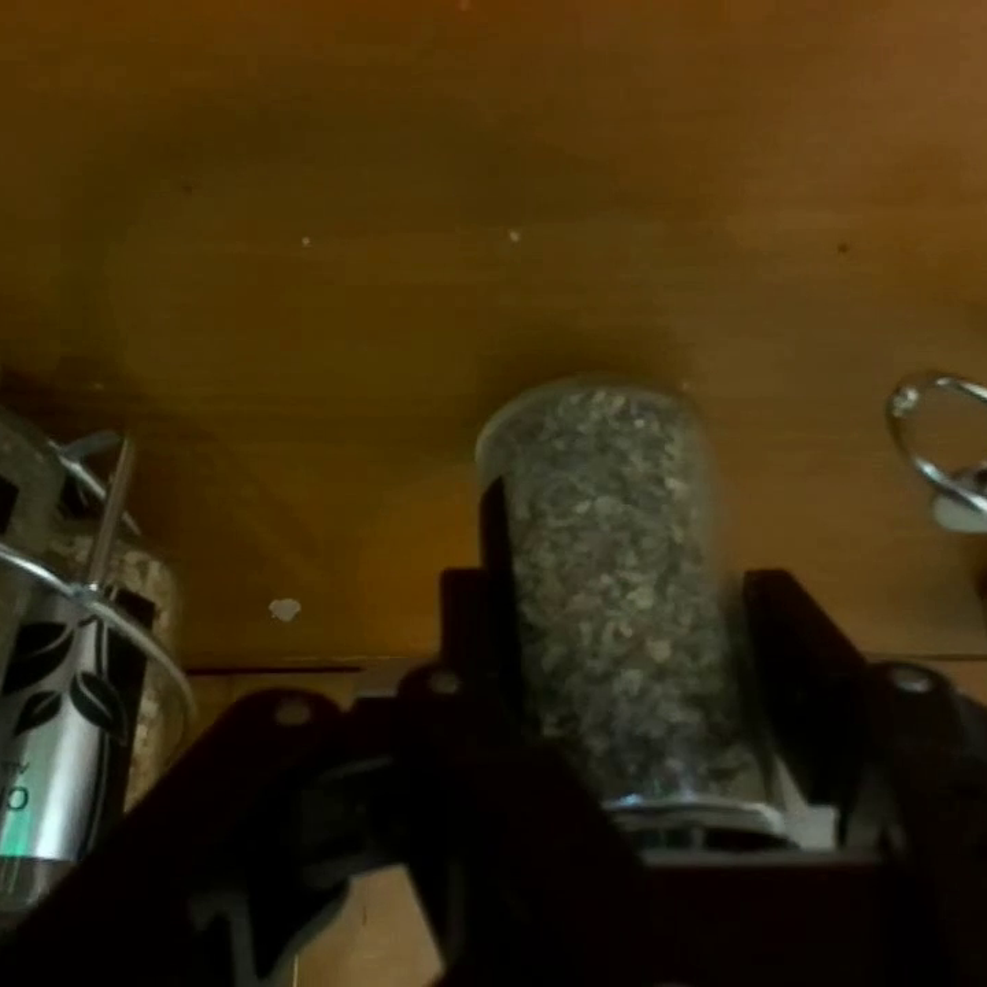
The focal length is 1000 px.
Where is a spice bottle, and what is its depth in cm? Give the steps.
Location: (601, 502)
Endpoints: (519, 640), (737, 598)
Size in the image = √((737 − 519)² + (640 − 598)²) = 222 px
Real size ≈ 3.7 cm
Distance = focal length × real size ÷ size in the image = 1000 × 3.7 ÷ 222 = 16.7 cm
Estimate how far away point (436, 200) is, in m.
0.156
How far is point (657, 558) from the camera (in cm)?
15.9
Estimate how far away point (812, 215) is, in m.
0.155
